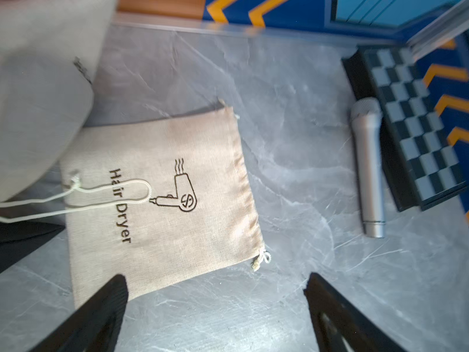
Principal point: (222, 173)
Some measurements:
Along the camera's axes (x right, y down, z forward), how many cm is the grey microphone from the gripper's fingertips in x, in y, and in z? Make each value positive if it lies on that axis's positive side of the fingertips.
(26.7, -15.4, 26.1)
